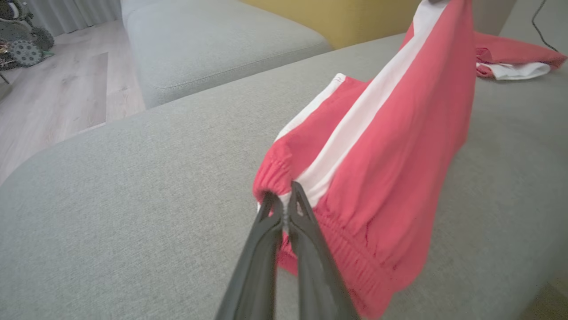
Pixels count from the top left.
I'd like the distance from the camera to the garment at (390, 151). Answer in millimetres. Digits only. 128
pixel (494, 60) further from lens than pixel (132, 37)
Answer yes or no. no
Can you measure the garment at (390, 151) to pixel (110, 214) (millimetres)? Digits only. 269
Kindly provide the distance between pixel (466, 255) and pixel (325, 170). Answer in millimetres. Digits only. 177
Kindly provide the distance between pixel (436, 284) and pixel (132, 37). Answer in millimetres. Digits only. 1166
